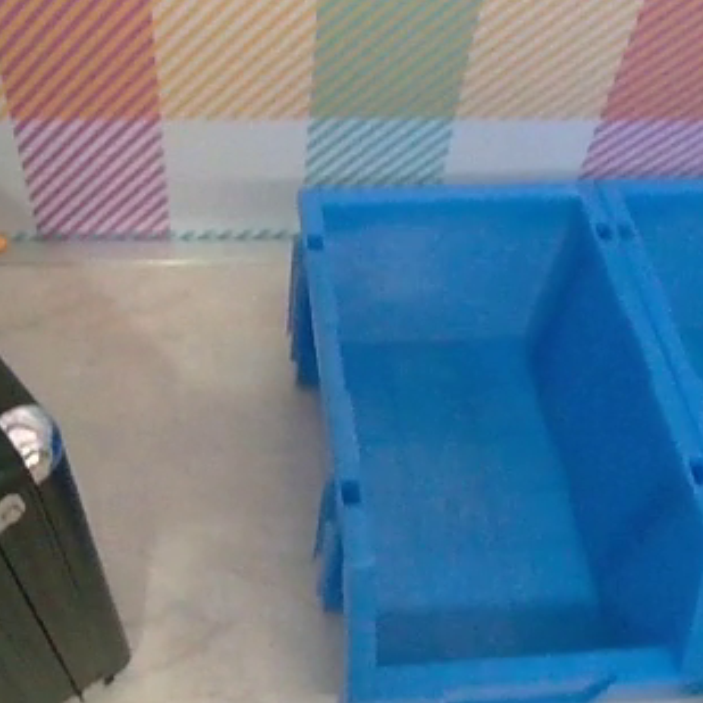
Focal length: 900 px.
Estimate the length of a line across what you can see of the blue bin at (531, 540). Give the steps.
Actual size ≈ 15.2 cm
Edges: (333, 461), (692, 419)
Apparent size = √((692 - 333)² + (461 - 419)²) = 361 px
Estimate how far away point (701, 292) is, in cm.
50.5
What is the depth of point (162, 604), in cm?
43.8
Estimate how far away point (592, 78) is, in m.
0.511
